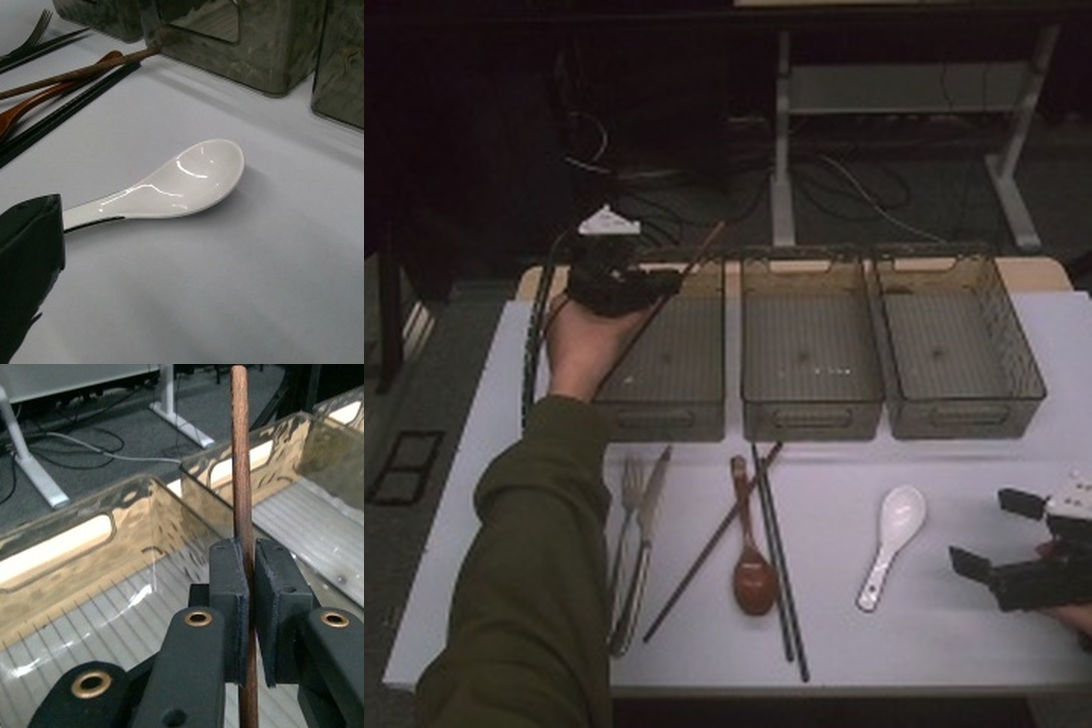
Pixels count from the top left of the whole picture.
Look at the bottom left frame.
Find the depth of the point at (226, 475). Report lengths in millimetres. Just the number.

293

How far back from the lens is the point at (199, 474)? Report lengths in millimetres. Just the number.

267

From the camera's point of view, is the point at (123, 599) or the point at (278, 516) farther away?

point at (278, 516)

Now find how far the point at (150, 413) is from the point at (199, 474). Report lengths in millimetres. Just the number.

1601

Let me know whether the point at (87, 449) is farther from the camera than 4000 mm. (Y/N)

N.

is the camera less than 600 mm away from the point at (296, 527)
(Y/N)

Y.

